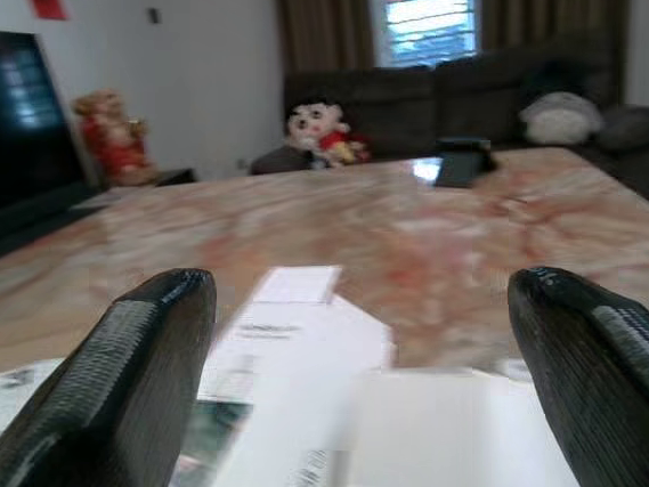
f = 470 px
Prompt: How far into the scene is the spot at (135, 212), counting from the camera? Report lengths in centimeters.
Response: Approximately 87.3cm

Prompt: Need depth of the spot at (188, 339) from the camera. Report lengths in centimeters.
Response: Approximately 8.3cm

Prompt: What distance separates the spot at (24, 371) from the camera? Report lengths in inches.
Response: Approximately 13.5in

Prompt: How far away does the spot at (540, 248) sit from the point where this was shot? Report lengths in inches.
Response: Approximately 17.9in

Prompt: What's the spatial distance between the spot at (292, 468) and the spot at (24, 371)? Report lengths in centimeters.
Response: Approximately 24.9cm

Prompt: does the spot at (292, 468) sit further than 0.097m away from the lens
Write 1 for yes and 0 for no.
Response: 1

